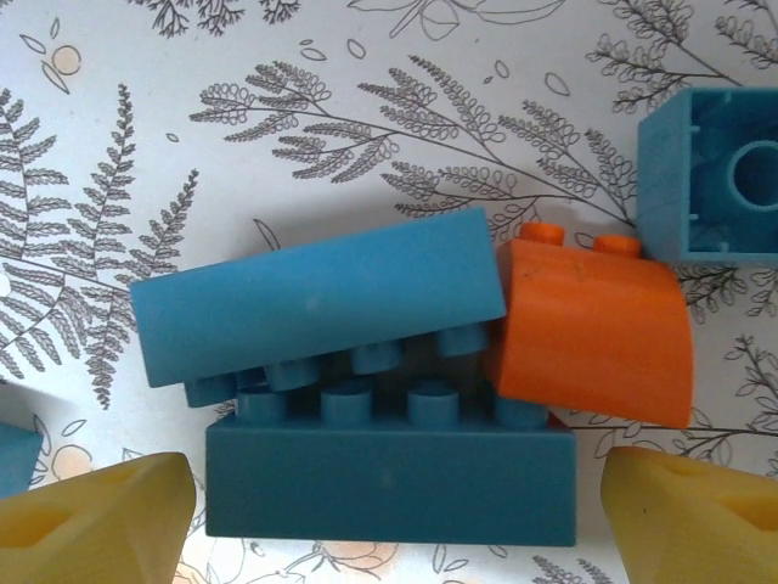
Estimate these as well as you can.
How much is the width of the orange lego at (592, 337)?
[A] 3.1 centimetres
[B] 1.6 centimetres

[A]

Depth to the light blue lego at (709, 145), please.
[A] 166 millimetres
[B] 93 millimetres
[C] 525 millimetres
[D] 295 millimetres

[B]

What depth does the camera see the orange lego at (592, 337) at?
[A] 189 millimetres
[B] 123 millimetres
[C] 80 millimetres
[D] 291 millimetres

[C]

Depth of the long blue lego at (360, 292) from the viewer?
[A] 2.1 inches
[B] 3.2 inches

[B]

